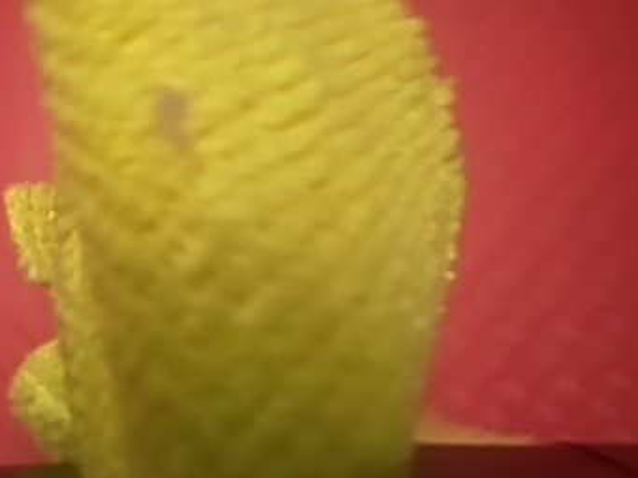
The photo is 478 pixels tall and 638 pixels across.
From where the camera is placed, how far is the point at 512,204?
123 mm

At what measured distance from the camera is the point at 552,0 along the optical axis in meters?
0.13

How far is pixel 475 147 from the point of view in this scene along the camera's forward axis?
0.12 meters

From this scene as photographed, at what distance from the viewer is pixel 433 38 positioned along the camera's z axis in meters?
0.12

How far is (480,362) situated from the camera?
119mm

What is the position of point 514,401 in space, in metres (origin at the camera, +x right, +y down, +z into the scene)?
(0.036, 0.030, 0.120)

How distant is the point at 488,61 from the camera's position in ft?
0.41

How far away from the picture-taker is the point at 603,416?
0.12 meters

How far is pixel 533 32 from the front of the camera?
0.420ft

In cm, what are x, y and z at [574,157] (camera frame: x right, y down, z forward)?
(4.9, -1.6, 12.7)

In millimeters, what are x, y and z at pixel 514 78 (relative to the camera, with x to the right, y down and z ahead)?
(37, -31, 126)

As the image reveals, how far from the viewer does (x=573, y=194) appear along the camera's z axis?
0.13m

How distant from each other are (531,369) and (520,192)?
1.30 inches
